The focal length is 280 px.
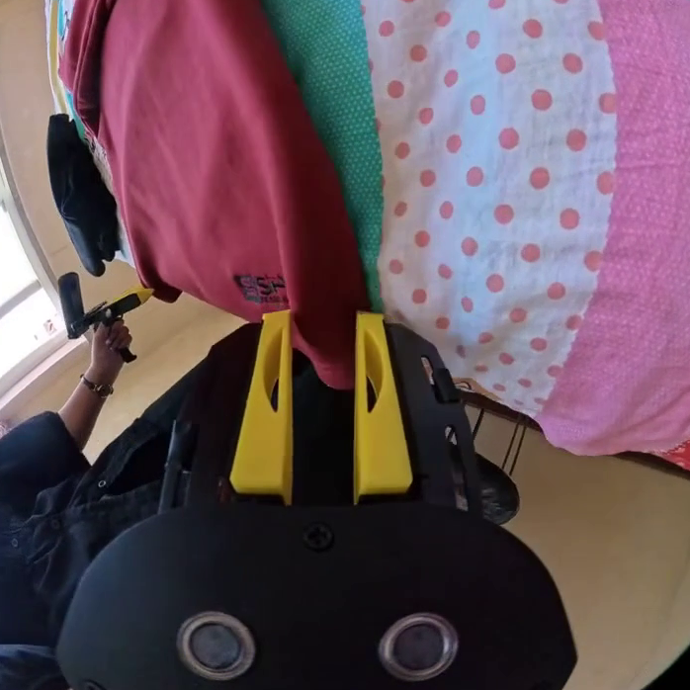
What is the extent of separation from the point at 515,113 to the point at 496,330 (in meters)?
0.09

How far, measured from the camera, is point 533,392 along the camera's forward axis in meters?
0.13

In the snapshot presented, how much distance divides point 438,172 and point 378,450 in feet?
0.35

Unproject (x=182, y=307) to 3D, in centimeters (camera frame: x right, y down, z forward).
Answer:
(-88.3, -19.2, 133.2)

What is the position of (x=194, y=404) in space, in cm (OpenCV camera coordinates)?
(-4.6, 1.9, 7.6)

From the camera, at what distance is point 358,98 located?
96 mm

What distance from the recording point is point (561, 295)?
0.09 metres

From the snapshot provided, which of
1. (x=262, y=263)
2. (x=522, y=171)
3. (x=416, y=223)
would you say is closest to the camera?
(x=522, y=171)

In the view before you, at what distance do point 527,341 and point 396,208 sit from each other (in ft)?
0.28

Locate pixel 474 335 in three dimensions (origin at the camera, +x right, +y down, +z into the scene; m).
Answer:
(0.063, -0.004, 0.129)

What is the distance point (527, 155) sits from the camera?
7.2 centimetres

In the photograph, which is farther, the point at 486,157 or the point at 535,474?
the point at 535,474

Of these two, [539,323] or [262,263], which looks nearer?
[539,323]

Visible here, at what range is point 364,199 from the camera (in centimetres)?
12.6

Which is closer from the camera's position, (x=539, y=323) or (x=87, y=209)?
(x=539, y=323)

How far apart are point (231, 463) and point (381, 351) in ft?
0.20

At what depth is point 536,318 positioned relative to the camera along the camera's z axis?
0.10 meters

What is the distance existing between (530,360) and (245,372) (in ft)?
0.41

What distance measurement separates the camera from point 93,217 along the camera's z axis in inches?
13.98

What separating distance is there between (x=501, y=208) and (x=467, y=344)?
0.226ft

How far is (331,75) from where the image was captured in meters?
0.09

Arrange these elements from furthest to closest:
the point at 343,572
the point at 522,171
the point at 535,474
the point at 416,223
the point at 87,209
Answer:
the point at 535,474, the point at 87,209, the point at 416,223, the point at 522,171, the point at 343,572

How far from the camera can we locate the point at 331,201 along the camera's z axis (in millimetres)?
123
